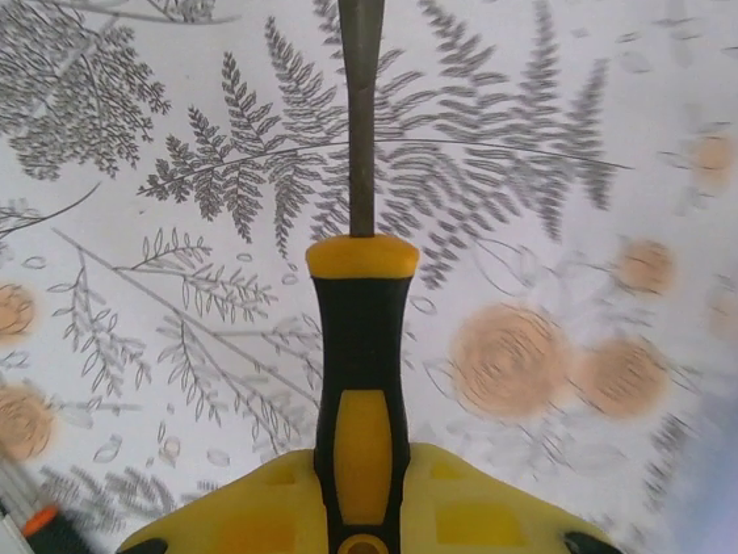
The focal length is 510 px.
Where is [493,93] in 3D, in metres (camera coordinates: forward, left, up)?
(0.172, -0.041, 0.061)

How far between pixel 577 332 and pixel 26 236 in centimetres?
19.1

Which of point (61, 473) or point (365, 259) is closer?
point (365, 259)

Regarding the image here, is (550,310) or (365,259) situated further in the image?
(550,310)

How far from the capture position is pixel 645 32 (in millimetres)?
172

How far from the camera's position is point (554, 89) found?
17.2 centimetres

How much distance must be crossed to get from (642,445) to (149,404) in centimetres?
17.6

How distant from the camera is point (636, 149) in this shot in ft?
0.574

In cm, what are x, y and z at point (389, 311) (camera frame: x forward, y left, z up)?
(7.6, -0.3, -0.5)

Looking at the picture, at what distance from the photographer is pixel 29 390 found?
173 mm

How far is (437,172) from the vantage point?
0.567 ft

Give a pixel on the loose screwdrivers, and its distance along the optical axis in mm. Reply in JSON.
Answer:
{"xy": [43, 533], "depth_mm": 167}

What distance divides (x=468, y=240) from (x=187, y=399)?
0.366ft

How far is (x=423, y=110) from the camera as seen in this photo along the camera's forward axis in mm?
171

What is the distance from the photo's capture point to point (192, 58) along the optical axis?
16.7 centimetres

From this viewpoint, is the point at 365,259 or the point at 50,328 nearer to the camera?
the point at 365,259

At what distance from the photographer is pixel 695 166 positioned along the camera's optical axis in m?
0.176

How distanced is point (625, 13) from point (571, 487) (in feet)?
0.536
